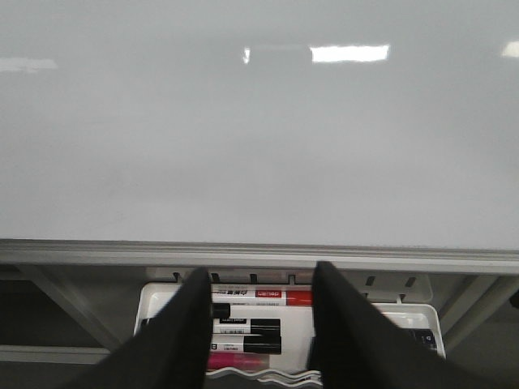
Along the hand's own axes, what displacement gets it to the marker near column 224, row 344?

left by 3.6cm, down by 21.7cm, forward by 22.0cm

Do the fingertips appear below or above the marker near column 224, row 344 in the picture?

above

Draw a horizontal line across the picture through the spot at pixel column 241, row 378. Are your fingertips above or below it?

above

